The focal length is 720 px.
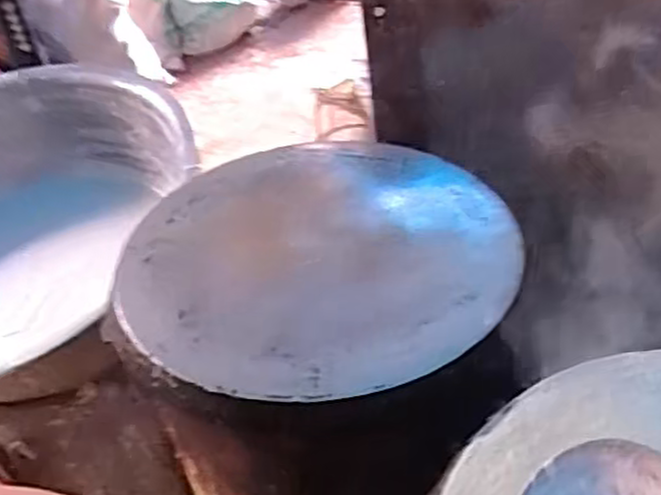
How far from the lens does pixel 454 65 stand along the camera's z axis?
3.244ft

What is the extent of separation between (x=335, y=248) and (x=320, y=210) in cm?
6.3

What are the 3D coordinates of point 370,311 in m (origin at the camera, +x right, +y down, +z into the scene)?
(0.034, 0.054, 0.597)

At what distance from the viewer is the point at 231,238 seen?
2.290 ft

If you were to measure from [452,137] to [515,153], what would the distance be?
10.5 cm

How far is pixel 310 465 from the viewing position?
2.144 feet

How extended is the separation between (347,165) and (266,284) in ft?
0.670

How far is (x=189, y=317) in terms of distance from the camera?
620mm

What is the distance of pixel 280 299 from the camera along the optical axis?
617 millimetres

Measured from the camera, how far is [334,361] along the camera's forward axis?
0.563 meters

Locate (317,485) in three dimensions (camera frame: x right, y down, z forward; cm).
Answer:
(-1.0, 22.5, 66.9)

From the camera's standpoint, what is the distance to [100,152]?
1.191 metres

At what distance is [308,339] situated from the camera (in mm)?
583

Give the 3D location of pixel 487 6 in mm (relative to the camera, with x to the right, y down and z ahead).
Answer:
(205, -311, 938)

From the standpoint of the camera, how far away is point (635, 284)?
3.886ft

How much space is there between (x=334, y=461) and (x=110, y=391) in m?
0.464

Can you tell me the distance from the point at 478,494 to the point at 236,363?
0.706ft
